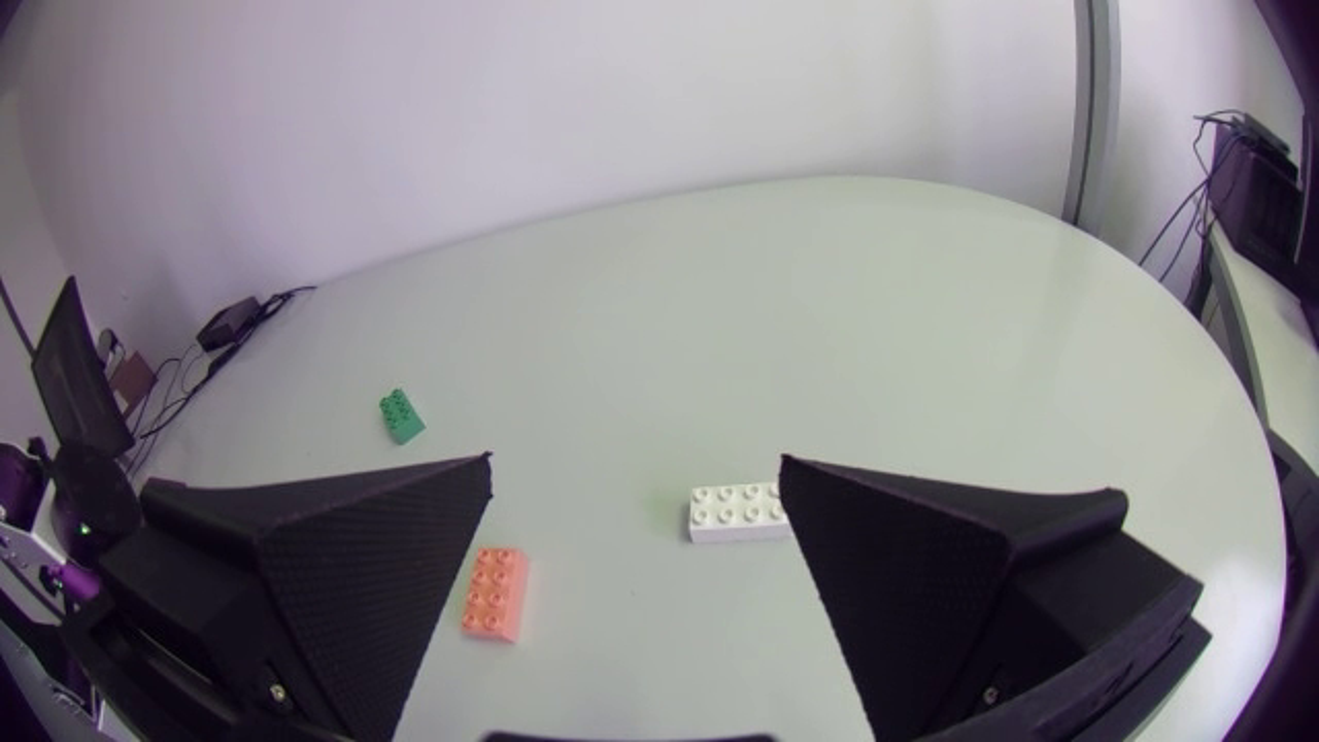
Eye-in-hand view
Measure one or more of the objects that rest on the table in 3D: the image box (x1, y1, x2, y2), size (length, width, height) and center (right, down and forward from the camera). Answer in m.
- pink toy brick: [462, 548, 530, 643], [0.063, 0.036, 0.023], [-0.103, 0.148, 0.267] m

